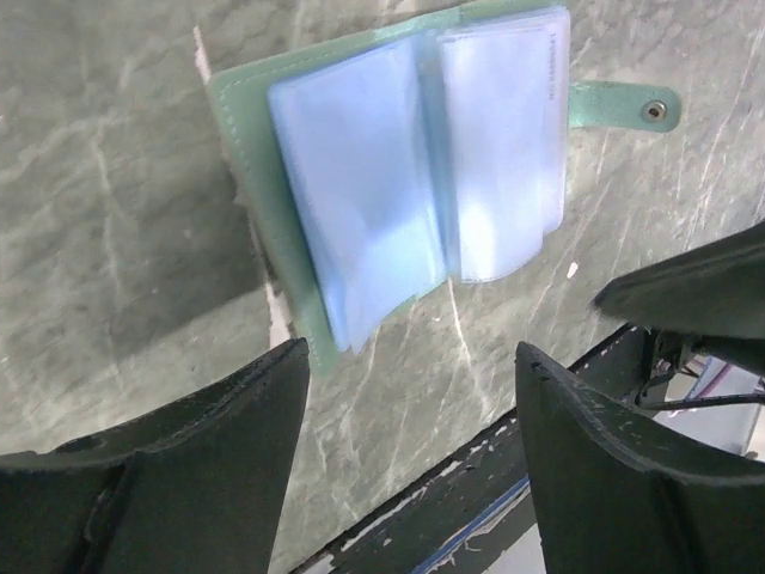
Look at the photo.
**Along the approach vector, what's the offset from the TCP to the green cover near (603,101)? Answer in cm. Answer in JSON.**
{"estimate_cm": 14.0}

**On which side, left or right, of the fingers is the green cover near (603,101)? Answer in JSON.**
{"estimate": "right"}

